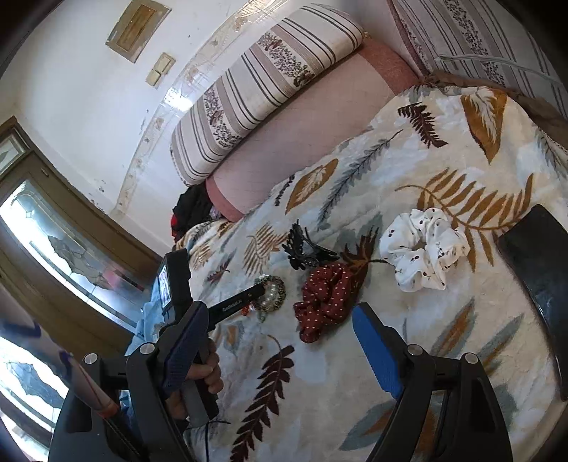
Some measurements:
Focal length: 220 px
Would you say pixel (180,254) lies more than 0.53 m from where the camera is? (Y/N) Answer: N.
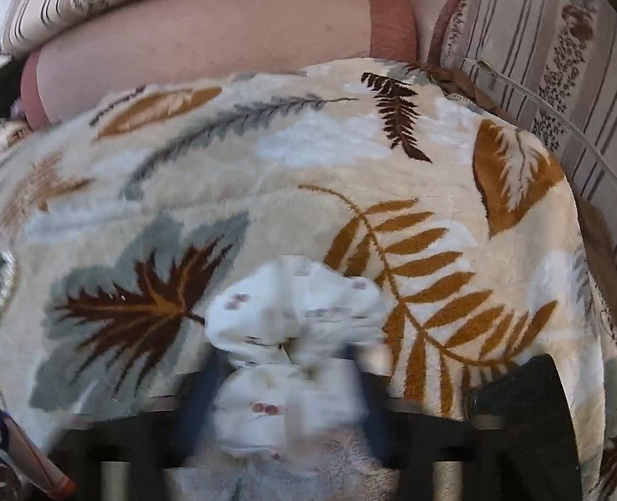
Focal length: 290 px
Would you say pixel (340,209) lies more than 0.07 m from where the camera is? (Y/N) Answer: Y.
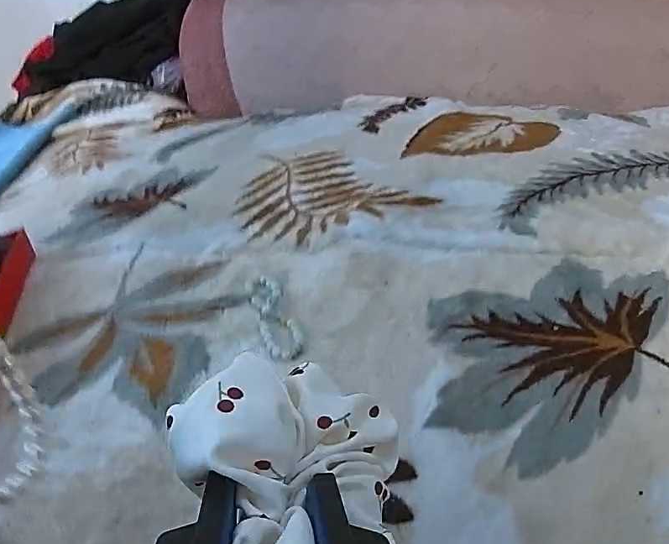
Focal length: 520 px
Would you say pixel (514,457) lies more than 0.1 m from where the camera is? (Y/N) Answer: Y.
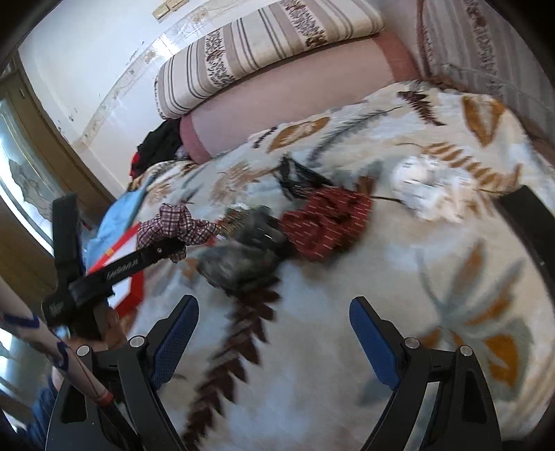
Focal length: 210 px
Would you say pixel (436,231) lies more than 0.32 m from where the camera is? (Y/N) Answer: N.
